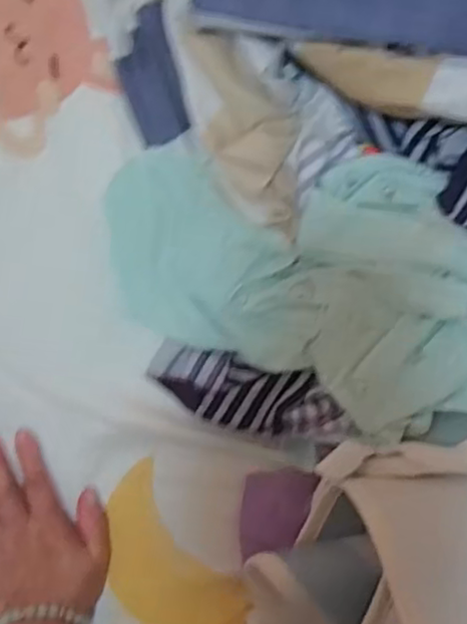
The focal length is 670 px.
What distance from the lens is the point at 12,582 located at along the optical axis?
519 mm

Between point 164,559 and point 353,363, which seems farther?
point 164,559

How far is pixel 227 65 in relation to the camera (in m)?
0.472

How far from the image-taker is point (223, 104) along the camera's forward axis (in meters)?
0.475

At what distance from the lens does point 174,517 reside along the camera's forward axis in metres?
0.523

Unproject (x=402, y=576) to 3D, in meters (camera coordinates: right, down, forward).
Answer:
(0.109, 0.170, 0.437)

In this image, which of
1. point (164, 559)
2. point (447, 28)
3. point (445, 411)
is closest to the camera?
point (447, 28)

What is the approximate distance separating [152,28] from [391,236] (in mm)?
226

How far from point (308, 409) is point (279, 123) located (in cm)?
20.9

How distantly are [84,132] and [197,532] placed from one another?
1.031ft

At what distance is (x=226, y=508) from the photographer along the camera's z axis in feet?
1.694

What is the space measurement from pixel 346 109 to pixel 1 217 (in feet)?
0.888

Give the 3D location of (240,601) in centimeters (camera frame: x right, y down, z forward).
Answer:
(0.5, 21.9, 51.9)

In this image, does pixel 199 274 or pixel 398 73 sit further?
pixel 199 274

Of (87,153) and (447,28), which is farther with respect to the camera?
(87,153)

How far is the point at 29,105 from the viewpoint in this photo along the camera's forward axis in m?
0.501

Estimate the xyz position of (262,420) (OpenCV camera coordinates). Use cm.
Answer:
(2.1, 8.0, 50.1)

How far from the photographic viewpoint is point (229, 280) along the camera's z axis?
0.497 metres

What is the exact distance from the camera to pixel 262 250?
49.8 centimetres

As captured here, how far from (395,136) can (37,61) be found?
0.276 meters

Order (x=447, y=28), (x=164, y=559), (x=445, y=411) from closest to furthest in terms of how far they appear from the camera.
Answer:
(x=447, y=28)
(x=445, y=411)
(x=164, y=559)

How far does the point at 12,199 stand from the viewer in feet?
1.649

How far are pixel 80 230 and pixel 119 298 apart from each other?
2.35 inches
